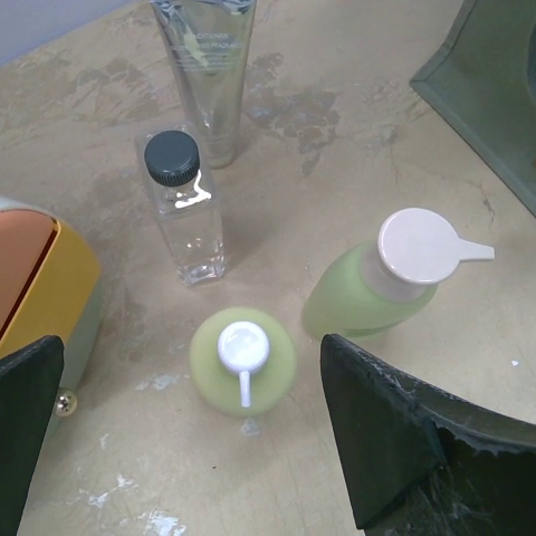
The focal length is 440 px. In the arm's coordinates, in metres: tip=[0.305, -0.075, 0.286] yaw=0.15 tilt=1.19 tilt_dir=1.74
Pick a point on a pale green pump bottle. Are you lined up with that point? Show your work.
Pale green pump bottle: pixel (242, 360)
Spot straight below the gripper: (214, 389)
Offset right in the image ≈ 0.019 m
Offset up in the image ≈ 0.011 m
Image right, in the arm's axes = (cos(yaw), sin(yaw)) = (cos(0.15), sin(0.15)) = (0.989, 0.149)
Image up, in the arm's axes = (-sin(yaw), cos(yaw)) = (-0.149, 0.989)
Move = offset right * image right + offset up * image up = 0.019 * (0.989, 0.149) + 0.011 * (-0.149, 0.989) = (0.017, 0.014) m
Goal = tip + move = (0.305, -0.075) + (0.017, 0.014) = (0.322, -0.061) m
Distance to move = sqrt(0.017^2 + 0.014^2) = 0.022 m
Lined up (within 0.02 m)? 0.022 >= 0.02, so no
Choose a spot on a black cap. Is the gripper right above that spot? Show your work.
Black cap: pixel (172, 158)
Spot straight below the gripper: (214, 389)
Offset right in the image ≈ -0.023 m
Offset up in the image ≈ 0.138 m
Image right, in the arm's axes = (cos(yaw), sin(yaw)) = (cos(0.15), sin(0.15)) = (0.989, 0.149)
Image up, in the arm's axes = (-sin(yaw), cos(yaw)) = (-0.149, 0.989)
Move = offset right * image right + offset up * image up = -0.023 * (0.989, 0.149) + 0.138 * (-0.149, 0.989) = (-0.043, 0.133) m
Goal = tip + move = (0.305, -0.075) + (-0.043, 0.133) = (0.262, 0.058) m
Distance to move = sqrt((-0.043)^2 + 0.133^2) = 0.140 m
Lined up (within 0.02 m)? 0.140 >= 0.02, so no
